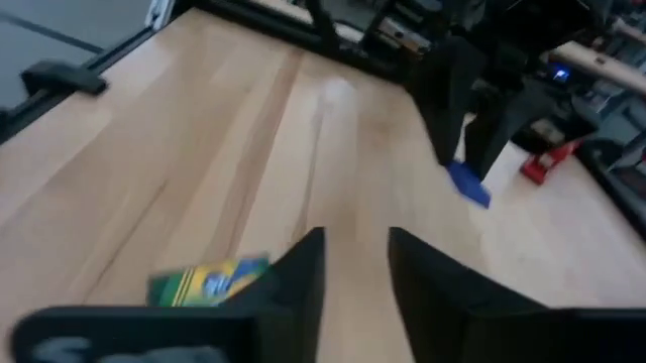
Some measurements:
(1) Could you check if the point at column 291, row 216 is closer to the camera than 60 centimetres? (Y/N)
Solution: Y.
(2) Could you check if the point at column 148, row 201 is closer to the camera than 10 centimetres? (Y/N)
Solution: N.
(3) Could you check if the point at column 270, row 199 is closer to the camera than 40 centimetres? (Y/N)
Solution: Y.
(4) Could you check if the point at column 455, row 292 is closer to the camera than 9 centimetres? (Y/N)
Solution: Y.
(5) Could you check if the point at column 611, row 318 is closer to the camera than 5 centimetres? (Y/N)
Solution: Y.
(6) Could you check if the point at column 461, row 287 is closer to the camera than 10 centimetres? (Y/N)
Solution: Y.
